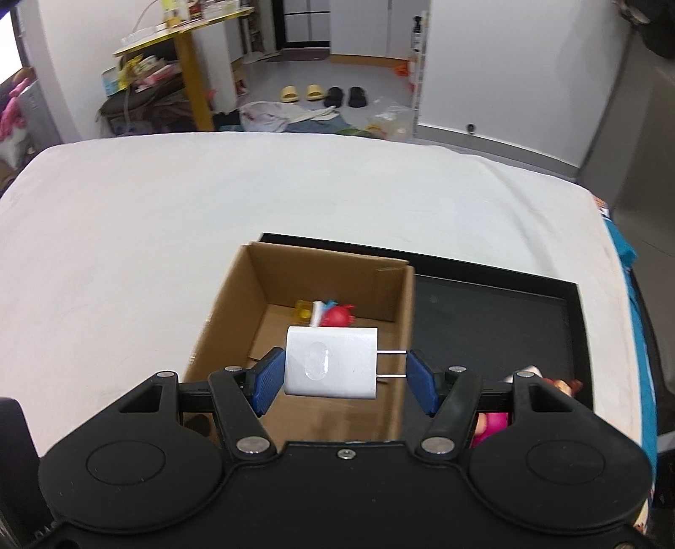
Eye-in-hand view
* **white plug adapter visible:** Yes.
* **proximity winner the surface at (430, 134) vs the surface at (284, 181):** The surface at (284, 181).
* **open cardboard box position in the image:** (404, 304)
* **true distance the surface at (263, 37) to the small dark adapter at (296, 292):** No small dark adapter in view.
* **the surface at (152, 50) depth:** 101 centimetres.
